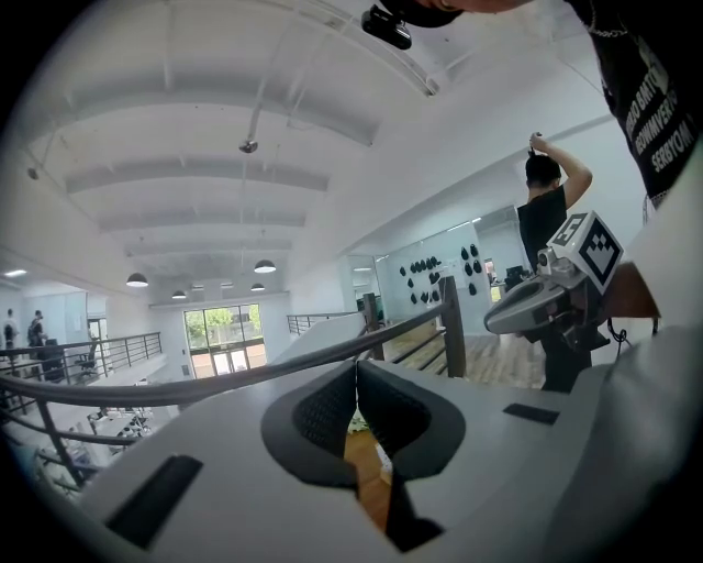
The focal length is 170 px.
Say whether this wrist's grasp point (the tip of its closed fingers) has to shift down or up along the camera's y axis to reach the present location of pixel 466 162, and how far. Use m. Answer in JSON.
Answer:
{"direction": "up", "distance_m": 1.243}

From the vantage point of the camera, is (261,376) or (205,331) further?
(205,331)

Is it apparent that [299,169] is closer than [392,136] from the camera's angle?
No

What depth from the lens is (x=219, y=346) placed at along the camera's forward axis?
4.710m

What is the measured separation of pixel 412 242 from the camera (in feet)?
13.053

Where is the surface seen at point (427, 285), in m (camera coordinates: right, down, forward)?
(1.773, 0.120, 3.808)

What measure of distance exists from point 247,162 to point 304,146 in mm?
1036

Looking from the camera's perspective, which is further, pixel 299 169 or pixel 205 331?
pixel 205 331

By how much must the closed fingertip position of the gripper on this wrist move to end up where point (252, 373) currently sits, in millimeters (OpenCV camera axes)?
(-402, 307, 426)

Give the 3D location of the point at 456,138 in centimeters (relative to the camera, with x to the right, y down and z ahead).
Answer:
(108.2, -151.0, 127.1)

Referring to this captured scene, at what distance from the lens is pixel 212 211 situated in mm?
3019

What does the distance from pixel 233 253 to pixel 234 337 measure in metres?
2.953

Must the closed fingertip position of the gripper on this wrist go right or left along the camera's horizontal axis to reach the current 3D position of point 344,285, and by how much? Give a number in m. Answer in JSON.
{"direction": "left", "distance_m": 0.227}

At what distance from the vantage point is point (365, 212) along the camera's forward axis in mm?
2564

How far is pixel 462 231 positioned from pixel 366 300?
2.475 metres

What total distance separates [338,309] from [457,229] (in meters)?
3.141

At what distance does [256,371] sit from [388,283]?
14.201 feet

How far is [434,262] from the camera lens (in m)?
3.613

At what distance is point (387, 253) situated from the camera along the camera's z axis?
183.78 inches

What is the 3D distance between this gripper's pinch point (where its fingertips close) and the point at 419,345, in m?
1.243

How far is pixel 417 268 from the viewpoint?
397.9 centimetres

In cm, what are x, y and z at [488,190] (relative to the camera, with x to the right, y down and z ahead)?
(178.2, -119.3, 169.8)

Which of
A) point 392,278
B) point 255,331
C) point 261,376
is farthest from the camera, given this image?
point 255,331

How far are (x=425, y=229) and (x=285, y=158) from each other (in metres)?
2.975

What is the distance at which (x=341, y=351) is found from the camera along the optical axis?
2.527 ft

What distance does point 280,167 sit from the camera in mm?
2563

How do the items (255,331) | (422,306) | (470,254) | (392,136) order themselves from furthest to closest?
(255,331) → (422,306) → (470,254) → (392,136)
